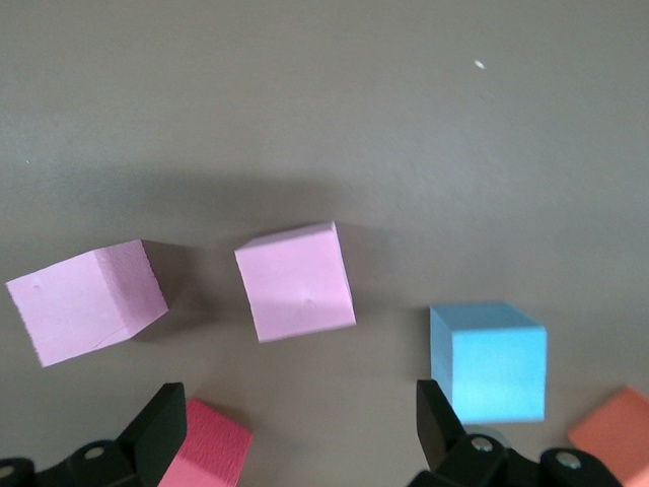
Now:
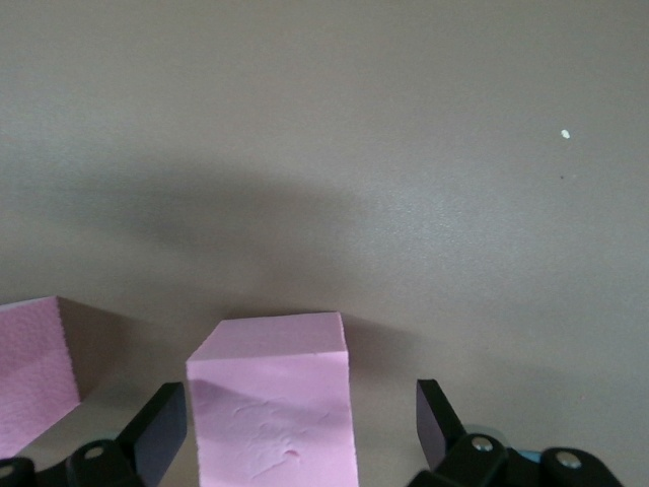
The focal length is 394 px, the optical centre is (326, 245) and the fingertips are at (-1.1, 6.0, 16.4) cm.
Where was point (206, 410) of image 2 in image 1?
[252, 279]
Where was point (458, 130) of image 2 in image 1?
[399, 75]
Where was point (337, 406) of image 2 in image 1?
[333, 265]
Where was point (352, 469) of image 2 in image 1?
[349, 308]
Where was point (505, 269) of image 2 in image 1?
[450, 173]
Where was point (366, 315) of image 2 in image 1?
[353, 221]
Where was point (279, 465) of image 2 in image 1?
[301, 310]
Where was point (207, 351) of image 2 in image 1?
[247, 246]
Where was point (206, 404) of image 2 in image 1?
[252, 276]
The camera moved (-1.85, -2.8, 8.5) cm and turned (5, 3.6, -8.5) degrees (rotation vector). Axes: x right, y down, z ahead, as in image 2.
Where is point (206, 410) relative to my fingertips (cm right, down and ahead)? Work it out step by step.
In image 1: (252, 279)
Lens distortion: small
Corrected for the turn = (252, 279) rotated by (-5, -3.6, 8.5) degrees = (218, 301)
Shift in y = 301 - 410 = -109 px
Pixels from centre = 301 - 245 = 56 px
Depth = (focal length · move down - pixels from centre · move ahead) / shift = (394 · (-2.8) - 56 · 8.5) / (-109) = (-1103.2 - 476) / (-109) = -1579.2 / (-109) = 14.5 cm
Right of the camera = (x - centre x) · depth / focal length = (206 - 326) · 14.5 / 394 = -4.4 cm
Down from the camera = (y - centre y) · depth / focal length = (410 - 245) · 14.5 / 394 = 6.1 cm
From the fingertips = (right, down, depth) - fingertips = (-4.4, 6.1, 14.5) - (-1.1, 6.0, 16.4) = (-3.3, 0.1, -1.9) cm
If I closed now, would that point be between the fingertips? maybe
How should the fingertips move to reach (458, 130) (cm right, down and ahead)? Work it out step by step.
In image 1: (399, 75)
Lens distortion: small
Corrected for the turn = (399, 75) rotated by (-5, -3.6, 8.5) degrees = (393, 126)
Shift in x = 393 - 458 = -65 px
Pixels from centre = 393 - 326 = 67 px
Depth = (focal length · move right - pixels from centre · move ahead) / shift = (394 · (-1.85) - 67 · 8.5) / (-65) = (-728.9 - 569.5) / (-65) = -1298.4 / (-65) = 20.0 cm
Right of the camera = (x - centre x) · depth / focal length = (458 - 326) · 20.0 / 394 = 6.7 cm
Down from the camera = (y - centre y) · depth / focal length = (130 - 245) · 20.0 / 394 = -5.8 cm
From the fingertips = (right, down, depth) - fingertips = (6.7, -5.8, 20.0) - (-1.1, 6.0, 16.4) = (7.8, -11.8, 3.6) cm
If I closed now, would that point be between the fingertips? no
